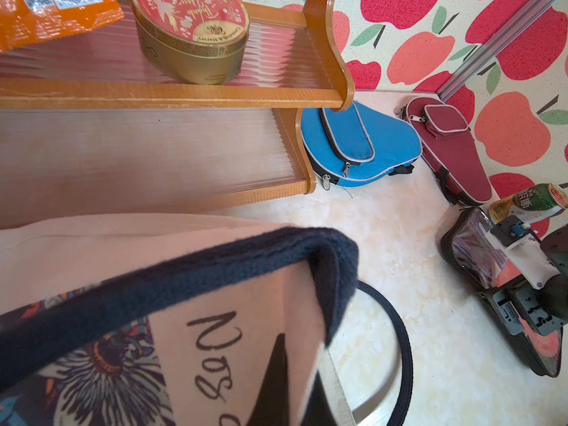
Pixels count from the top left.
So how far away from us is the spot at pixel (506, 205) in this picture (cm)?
The estimated depth of the spot at pixel (506, 205) from the camera is 51.3 cm.

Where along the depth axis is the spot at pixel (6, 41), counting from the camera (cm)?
Looking through the camera, the spot at pixel (6, 41) is about 16.4 cm away.

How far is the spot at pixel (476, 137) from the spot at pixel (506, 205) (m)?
Straight-line distance, the spot at pixel (476, 137) to the spot at pixel (506, 205): 0.265 m.

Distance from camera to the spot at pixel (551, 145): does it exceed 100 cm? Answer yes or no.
No.

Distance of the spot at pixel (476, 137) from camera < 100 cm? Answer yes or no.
Yes.

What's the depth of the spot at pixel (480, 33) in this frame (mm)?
The spot at pixel (480, 33) sits 573 mm from the camera.

